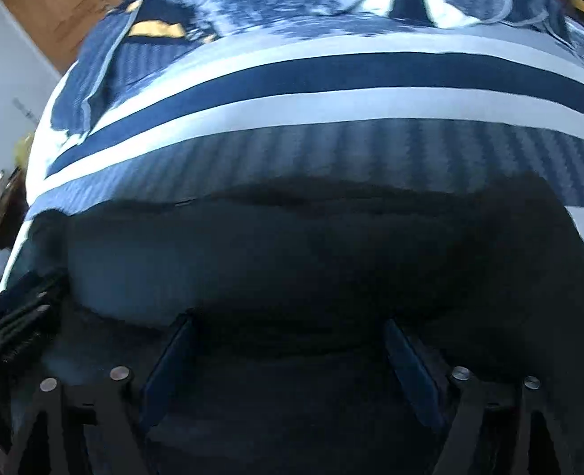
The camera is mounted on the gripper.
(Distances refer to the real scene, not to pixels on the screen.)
Query: What is the direct line distance between the point at [470, 135] and the point at [109, 148]? Tell me briefly.
Result: About 0.577 metres.
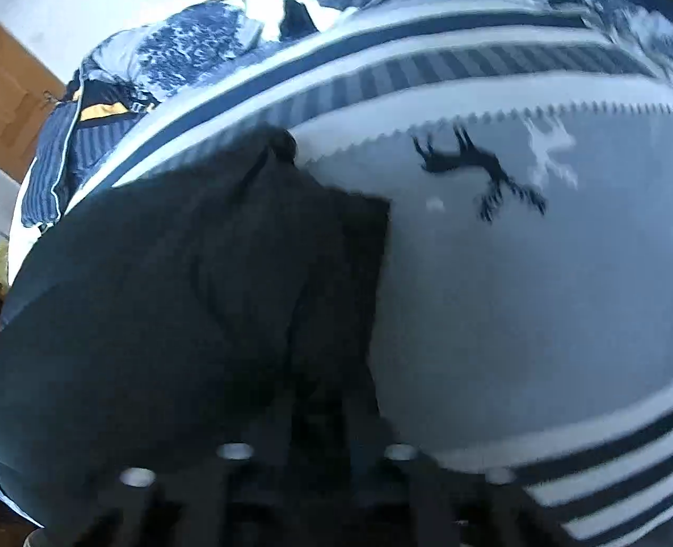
Query: What is the direct line distance between the point at [89, 86] and the point at [574, 388]? Tell me briefly.
Result: About 1.176 metres.
